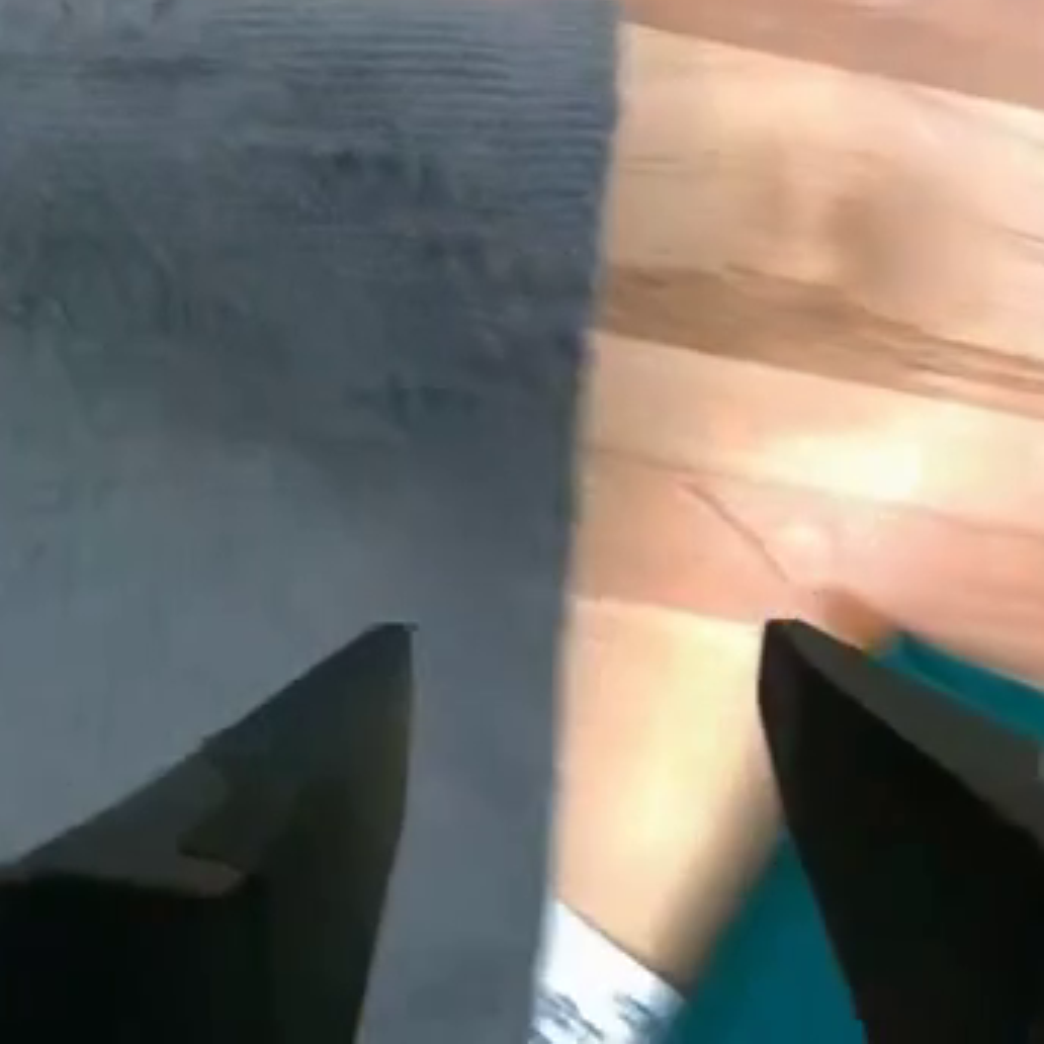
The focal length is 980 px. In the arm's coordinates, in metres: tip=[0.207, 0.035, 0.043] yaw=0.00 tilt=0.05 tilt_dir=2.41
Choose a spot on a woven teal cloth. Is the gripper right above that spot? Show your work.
Woven teal cloth: pixel (769, 996)
Going straight down, the gripper lands at: (581, 506)
Gap right in the image ≈ 0.038 m
Gap up in the image ≈ -0.098 m
Image right, in the arm's axes = (cos(yaw), sin(yaw)) = (cos(0.00), sin(0.00)) = (1.000, 0.000)
Image up, in the arm's axes = (-sin(yaw), cos(yaw)) = (0.000, 1.000)
Move = gap right × image right + gap up × image up = 0.038 × (1.000, 0.000) + (-0.098) × (0.000, 1.000) = (0.038, -0.098) m
New position = tip + move = (0.207, 0.035) + (0.038, -0.098) = (0.245, -0.063) m
Length of the move = √(0.038² + (-0.098)²) = 0.105 m
Lined up (within 0.02 m)? 0.105 ≥ 0.02, so no
